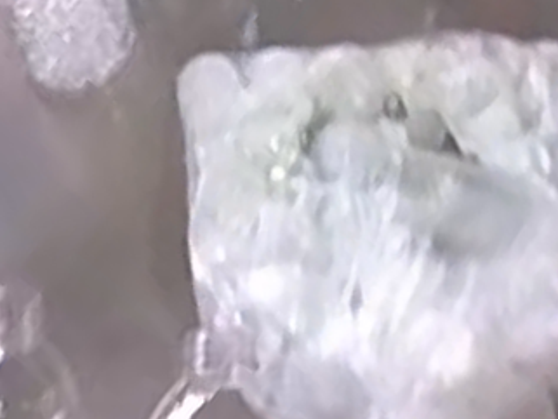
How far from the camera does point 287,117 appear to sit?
585 millimetres

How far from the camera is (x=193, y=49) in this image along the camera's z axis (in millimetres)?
725

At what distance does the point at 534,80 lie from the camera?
1.933 feet

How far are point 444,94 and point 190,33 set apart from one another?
190 millimetres

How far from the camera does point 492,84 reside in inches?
23.03

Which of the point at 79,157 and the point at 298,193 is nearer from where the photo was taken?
the point at 298,193

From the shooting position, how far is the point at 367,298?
511 millimetres

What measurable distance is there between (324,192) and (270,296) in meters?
0.071

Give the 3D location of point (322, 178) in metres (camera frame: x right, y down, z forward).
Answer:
(0.020, -0.015, 0.576)

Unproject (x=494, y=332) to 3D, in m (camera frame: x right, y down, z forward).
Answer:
(0.087, 0.050, 0.511)

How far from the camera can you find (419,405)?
18.99 inches

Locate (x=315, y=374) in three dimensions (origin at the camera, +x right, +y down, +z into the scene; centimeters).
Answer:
(1.5, 6.7, 51.3)

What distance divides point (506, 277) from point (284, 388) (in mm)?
103

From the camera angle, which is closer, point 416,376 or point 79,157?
point 416,376

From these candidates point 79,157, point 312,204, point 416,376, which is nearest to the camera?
point 416,376

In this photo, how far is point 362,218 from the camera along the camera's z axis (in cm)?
53.2

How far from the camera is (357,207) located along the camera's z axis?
536 millimetres

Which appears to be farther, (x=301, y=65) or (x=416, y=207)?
(x=301, y=65)

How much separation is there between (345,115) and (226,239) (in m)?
0.088

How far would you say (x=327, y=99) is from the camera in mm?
600

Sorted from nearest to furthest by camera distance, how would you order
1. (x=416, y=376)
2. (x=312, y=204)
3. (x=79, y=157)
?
1. (x=416, y=376)
2. (x=312, y=204)
3. (x=79, y=157)

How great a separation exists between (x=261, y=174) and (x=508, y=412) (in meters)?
0.152
